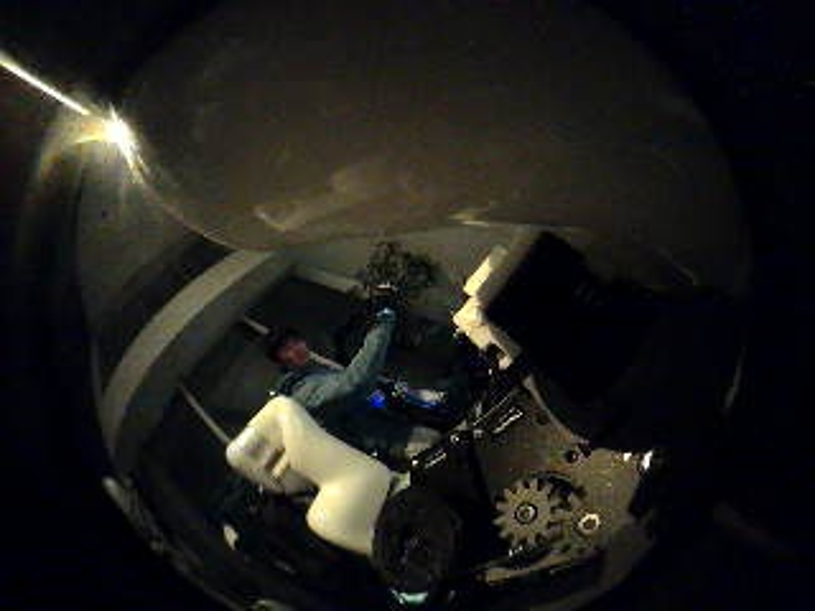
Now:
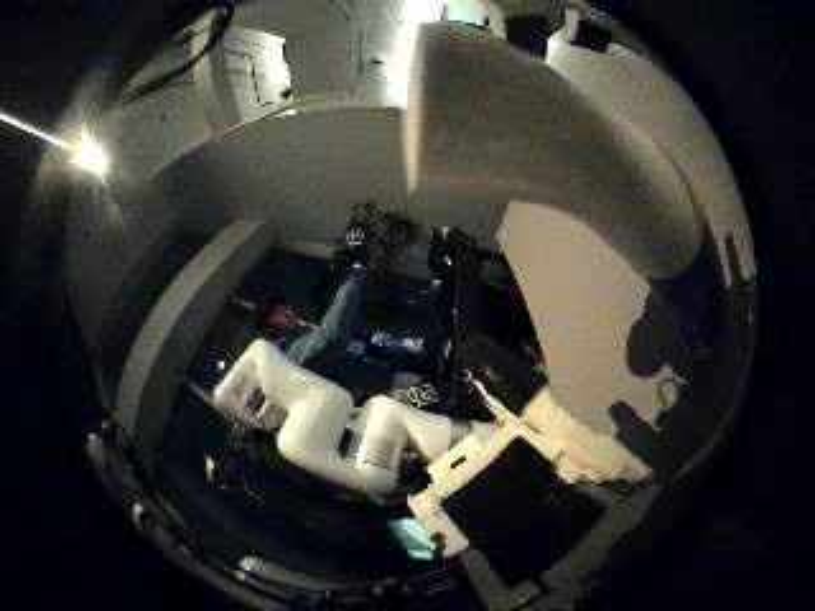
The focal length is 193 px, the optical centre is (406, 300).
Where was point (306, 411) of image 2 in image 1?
[343, 492]
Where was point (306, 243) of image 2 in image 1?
[323, 273]
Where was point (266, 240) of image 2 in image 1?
[281, 266]
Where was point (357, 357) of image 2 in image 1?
[377, 407]
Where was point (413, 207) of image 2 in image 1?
[433, 248]
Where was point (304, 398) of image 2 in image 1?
[340, 479]
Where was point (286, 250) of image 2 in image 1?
[301, 278]
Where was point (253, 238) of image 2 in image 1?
[271, 261]
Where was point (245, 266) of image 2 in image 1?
[260, 287]
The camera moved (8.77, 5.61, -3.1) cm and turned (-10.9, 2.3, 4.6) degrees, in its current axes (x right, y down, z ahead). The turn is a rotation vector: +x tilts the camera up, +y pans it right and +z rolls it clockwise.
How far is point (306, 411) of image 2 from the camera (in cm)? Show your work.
Match in image 1: (343, 492)
Lens distortion: too large to triangulate
Depth by eye: about 25.0 cm
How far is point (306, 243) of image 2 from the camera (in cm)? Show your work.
Match in image 1: (323, 273)
Lens distortion: too large to triangulate
Depth by eye: about 282.5 cm
